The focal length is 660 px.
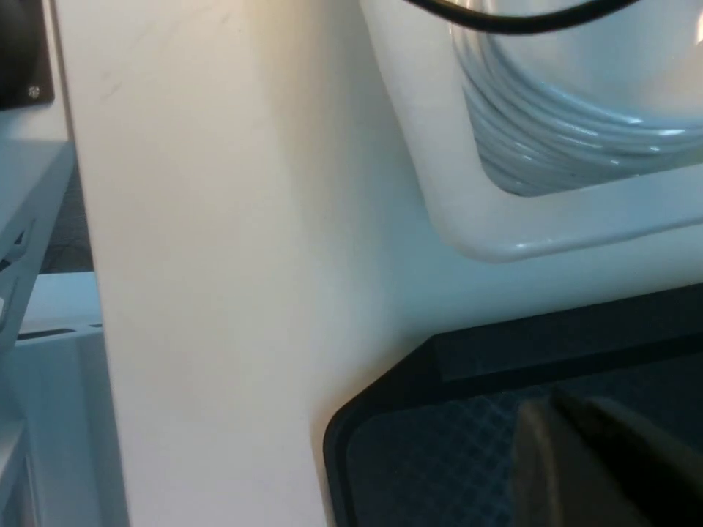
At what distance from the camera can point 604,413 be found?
0.104 metres

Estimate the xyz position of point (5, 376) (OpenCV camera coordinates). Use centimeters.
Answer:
(-30.2, 9.9, 57.0)

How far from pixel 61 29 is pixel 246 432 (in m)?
0.270

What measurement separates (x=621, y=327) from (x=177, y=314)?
0.243 meters

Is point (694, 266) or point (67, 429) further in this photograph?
point (67, 429)

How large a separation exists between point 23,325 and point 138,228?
36.1 cm

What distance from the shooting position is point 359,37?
0.410 meters

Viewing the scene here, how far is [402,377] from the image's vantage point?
36.2 centimetres

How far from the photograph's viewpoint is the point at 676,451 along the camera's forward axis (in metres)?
0.094

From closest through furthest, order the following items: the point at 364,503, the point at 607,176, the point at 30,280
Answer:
the point at 607,176, the point at 364,503, the point at 30,280

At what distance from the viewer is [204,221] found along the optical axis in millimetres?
388

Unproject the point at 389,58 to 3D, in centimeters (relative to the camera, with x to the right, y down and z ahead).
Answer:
(1.5, -8.0, 26.2)

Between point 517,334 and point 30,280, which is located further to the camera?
point 30,280

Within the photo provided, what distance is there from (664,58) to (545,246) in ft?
0.330

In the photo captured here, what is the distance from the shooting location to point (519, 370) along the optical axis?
1.192 feet

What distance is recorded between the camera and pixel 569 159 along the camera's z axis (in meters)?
0.281

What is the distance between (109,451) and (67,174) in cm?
25.7

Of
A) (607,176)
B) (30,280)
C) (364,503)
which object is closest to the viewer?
(607,176)

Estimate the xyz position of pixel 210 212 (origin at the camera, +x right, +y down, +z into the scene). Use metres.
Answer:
(-0.083, -0.030, 0.389)

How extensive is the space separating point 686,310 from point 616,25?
0.158 m

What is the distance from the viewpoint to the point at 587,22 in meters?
0.277

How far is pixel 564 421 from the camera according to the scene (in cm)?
10.0

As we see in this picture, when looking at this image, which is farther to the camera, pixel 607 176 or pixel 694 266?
pixel 694 266
